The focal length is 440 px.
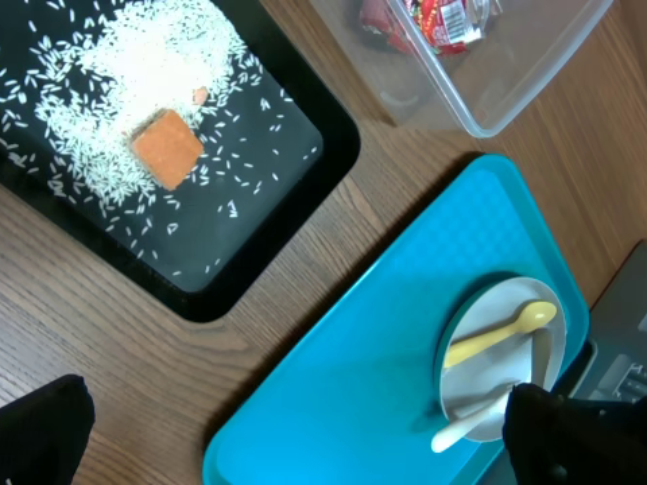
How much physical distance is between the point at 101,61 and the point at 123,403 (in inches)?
9.59

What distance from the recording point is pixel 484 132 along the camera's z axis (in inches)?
11.91

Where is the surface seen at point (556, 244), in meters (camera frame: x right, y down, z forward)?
(0.252, 0.002, 0.487)

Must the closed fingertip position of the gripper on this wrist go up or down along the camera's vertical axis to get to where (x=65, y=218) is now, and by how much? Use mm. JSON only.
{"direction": "up", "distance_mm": 50}

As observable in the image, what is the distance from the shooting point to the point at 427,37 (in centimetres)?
36.6

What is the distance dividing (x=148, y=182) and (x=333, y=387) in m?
0.24

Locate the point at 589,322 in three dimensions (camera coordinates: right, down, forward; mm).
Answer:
(328, 99, 555)

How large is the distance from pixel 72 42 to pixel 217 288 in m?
0.19

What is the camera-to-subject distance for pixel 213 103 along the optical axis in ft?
1.02

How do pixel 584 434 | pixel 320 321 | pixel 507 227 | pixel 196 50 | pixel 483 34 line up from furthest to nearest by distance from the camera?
pixel 507 227 > pixel 483 34 > pixel 320 321 > pixel 196 50 > pixel 584 434

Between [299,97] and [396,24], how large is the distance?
88 millimetres

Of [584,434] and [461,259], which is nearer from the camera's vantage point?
[584,434]

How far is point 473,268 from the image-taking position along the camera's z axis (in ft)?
1.50

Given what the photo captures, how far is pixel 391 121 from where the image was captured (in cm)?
38.5

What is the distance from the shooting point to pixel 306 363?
1.267ft

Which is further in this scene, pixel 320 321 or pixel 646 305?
pixel 646 305

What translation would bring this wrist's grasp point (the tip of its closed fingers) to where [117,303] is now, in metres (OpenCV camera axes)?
(-0.142, 0.010, 0.212)

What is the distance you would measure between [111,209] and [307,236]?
0.503 feet

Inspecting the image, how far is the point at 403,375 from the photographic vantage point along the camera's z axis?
441mm

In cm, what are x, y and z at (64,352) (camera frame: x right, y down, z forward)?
(-18.2, 7.7, 29.6)

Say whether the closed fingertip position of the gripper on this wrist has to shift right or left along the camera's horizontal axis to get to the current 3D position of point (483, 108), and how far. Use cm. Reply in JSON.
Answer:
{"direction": "right", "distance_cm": 12.1}

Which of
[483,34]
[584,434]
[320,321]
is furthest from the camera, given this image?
[483,34]

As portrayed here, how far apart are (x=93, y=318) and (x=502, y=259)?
0.39 m

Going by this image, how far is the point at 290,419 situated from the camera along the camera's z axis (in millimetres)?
390

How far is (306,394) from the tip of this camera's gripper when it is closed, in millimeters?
315

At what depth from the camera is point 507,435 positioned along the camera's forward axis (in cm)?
9.7
